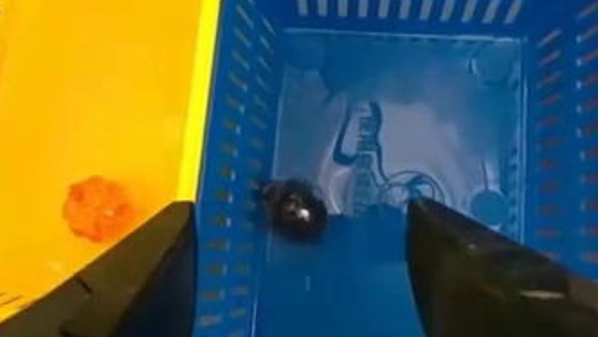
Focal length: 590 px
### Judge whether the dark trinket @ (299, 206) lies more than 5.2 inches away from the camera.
yes

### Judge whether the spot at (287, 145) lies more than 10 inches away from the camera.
no

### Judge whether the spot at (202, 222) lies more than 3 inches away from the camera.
yes

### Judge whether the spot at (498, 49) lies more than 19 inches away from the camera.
no

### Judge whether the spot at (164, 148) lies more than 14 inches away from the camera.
no

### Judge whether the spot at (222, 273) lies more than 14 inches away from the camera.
no

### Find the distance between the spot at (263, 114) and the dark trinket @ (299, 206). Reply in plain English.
The spot at (263, 114) and the dark trinket @ (299, 206) sit about 1.3 inches from each other.

